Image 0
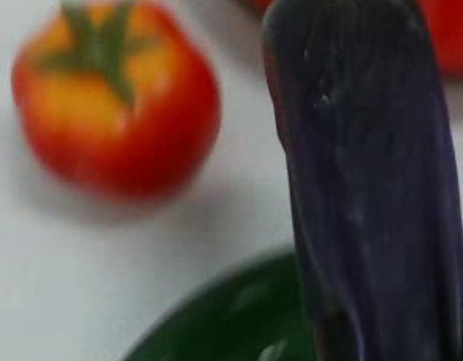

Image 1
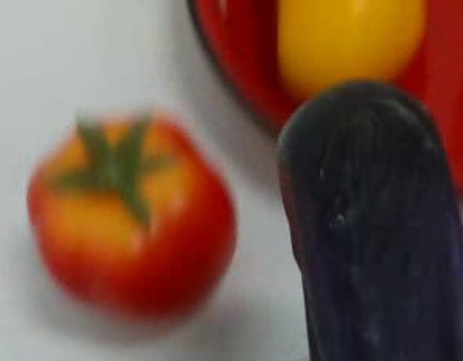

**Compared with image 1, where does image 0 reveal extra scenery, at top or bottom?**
bottom

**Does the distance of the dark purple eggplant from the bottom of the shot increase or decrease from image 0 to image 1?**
decrease

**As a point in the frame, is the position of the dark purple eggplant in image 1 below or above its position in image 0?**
below

